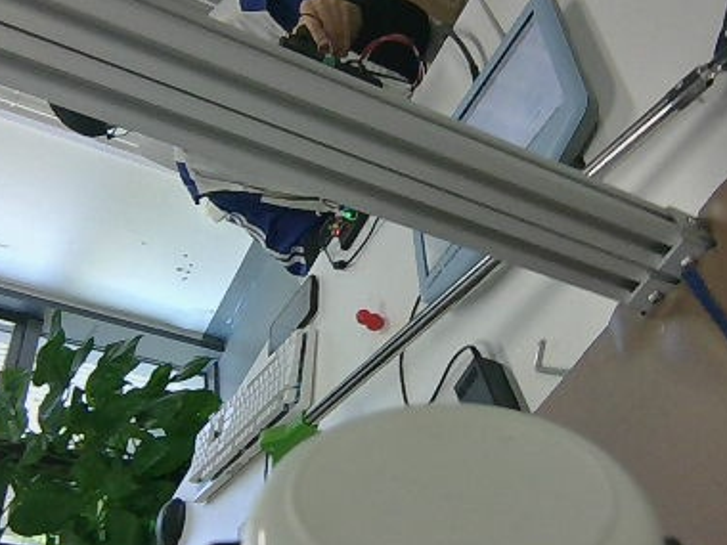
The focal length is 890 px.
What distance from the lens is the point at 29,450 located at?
2.91m

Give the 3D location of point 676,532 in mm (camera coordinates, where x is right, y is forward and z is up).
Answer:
(181, 515, -151)

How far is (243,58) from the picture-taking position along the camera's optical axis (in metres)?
0.43

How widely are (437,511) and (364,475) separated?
0.044 feet

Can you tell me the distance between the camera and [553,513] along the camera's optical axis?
0.12 meters

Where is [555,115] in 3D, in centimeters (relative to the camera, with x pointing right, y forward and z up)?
(18.1, 83.4, 14.8)

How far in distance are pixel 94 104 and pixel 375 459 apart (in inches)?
13.54

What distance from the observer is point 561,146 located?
81.1cm

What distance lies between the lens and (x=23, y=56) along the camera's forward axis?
16.22 inches

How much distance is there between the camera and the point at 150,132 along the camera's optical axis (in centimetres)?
44.3

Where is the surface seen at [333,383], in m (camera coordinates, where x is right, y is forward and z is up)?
(-0.039, 1.186, -0.148)

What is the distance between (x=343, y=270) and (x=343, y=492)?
3.797 feet

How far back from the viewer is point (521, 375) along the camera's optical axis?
2.686 ft

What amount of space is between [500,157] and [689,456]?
21.0 cm

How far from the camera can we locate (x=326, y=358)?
1233 mm

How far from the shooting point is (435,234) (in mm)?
509

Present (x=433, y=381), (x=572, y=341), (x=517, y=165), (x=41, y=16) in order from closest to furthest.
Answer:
(x=41, y=16)
(x=517, y=165)
(x=572, y=341)
(x=433, y=381)

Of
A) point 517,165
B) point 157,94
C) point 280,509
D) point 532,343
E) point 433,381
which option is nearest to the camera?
point 280,509

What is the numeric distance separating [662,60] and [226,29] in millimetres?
469

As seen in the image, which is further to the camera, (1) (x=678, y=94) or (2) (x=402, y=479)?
(1) (x=678, y=94)

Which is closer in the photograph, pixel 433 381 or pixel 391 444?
pixel 391 444

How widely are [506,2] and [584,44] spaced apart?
21.0cm

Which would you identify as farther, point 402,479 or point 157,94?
point 157,94
